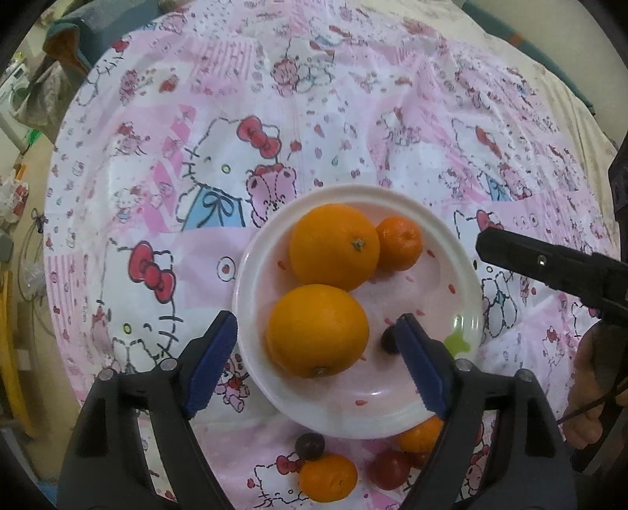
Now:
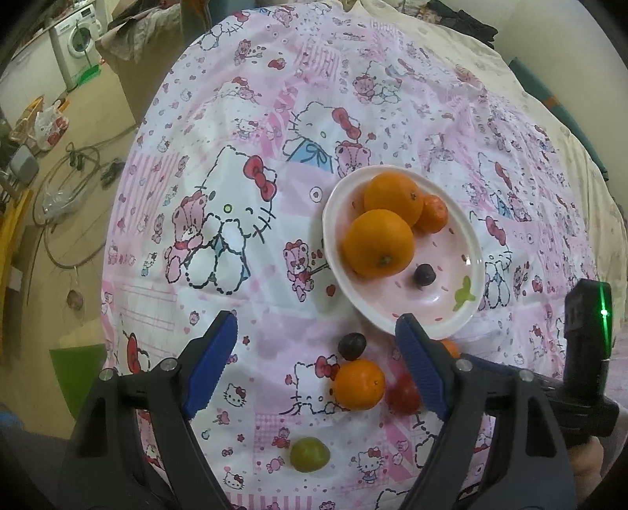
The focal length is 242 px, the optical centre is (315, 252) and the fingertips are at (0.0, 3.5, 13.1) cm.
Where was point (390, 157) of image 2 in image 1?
[327, 168]
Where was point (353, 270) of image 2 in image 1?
[291, 372]
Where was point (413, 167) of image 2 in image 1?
[364, 174]
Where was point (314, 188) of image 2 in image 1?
[222, 261]
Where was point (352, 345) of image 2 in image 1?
[310, 448]
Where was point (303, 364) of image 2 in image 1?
[263, 466]
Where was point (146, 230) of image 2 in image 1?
[83, 346]
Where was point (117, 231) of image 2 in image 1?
[66, 343]
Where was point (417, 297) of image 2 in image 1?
[391, 364]
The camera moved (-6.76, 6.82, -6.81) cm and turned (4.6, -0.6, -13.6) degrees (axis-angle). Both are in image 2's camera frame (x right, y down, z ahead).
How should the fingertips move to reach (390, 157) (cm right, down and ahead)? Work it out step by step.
Match in image 1: (327, 168)
Lens distortion: too large to triangulate
Depth: about 28.5 cm
Right of the camera: about 9.7 cm
Down from the camera: about -12.2 cm
From the fingertips = (right, down, depth) - fingertips = (9.7, -12.2, 28.5) - (0.0, 3.5, 13.1) = (9.7, -15.7, 15.4) cm
Would closing now pinch that exact spot? no
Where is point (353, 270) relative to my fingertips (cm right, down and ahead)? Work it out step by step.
Match in image 1: (291, 372)
Lens distortion: small
With the camera's turn undone = (291, 372) rotated by (-4.6, 0.6, 13.6) degrees = (262, 388)
Parallax in y = 388 - 270 = 118 px
Pixels from centre = 388 - 252 = 136 px
Depth = (focal length * move down - pixels from centre * move ahead) / parallax = (242 * 6.82 - 136 * (-6.81)) / 118 = (1650.44 - (-926.16)) / 118 = 2576.6 / 118 = 21.8 cm
Right of the camera = (x - centre x) * depth / focal length = (353 - 315) * 21.8 / 242 = 3.4 cm
Down from the camera = (y - centre y) * depth / focal length = (270 - 252) * 21.8 / 242 = 1.6 cm
From the fingertips = (right, down, depth) - fingertips = (3.4, 1.6, 21.8) - (0.0, 3.5, 13.1) = (3.4, -1.9, 8.7) cm
Would closing now pinch that exact spot? no
